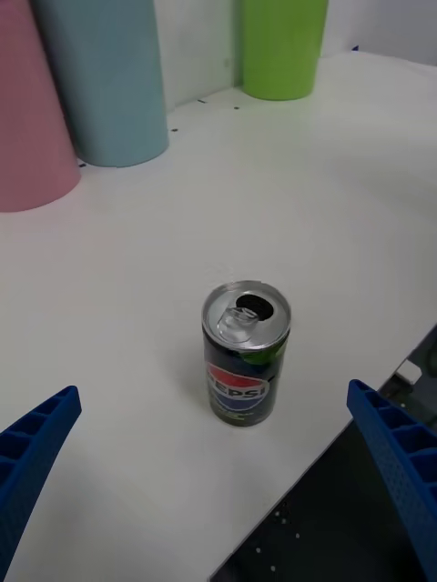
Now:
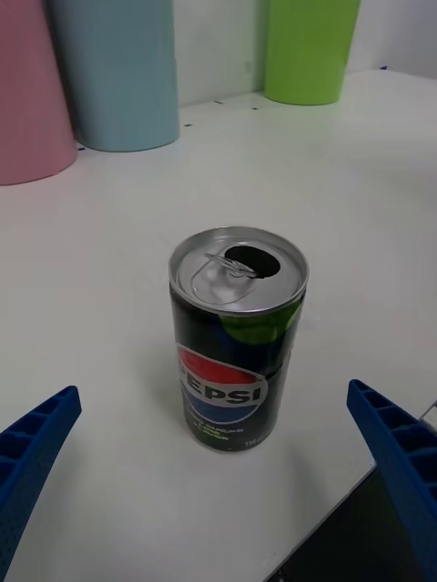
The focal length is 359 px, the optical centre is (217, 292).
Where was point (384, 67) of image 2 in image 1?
[356, 48]
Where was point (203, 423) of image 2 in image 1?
[226, 410]
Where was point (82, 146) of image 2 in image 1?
[83, 162]
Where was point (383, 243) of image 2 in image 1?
[353, 247]
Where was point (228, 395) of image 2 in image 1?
[244, 393]
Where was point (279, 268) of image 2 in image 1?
[273, 311]
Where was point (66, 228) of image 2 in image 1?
[87, 251]
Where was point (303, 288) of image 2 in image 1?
[289, 327]
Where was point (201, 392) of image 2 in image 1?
[226, 392]
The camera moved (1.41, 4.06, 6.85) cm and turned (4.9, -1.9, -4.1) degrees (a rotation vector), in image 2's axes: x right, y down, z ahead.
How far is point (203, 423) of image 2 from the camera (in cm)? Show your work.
Same point in image 1: (226, 410)
Lens distortion: small
Corrected for the turn = (226, 410) rotated by (-4.9, 1.9, 4.1) degrees = (229, 446)
Disparity in x = 229 − 203 = 26 px
Pixels from centre = 229 − 217 = 12 px
Depth = (focal length × move right − pixels from centre × move ahead) / disparity = (359 × 1.41 − 12 × 6.85) / 26 = (506.19 − 82.2) / 26 = 423.99 / 26 = 16.3 cm
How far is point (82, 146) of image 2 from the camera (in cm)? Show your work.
Same point in image 1: (83, 162)
Lens distortion: small
Corrected for the turn = (83, 162) rotated by (-4.9, 1.9, 4.1) degrees = (108, 189)
Disparity in y = 189 − 146 = 43 px
Pixels from centre = 189 − 292 = -103 px
Depth = (focal length × move down − pixels from centre × move ahead) / disparity = (359 × 4.06 − (-103) × 6.85) / 43 = (1457.54 − (-705.55)) / 43 = 2163.09 / 43 = 50.3 cm
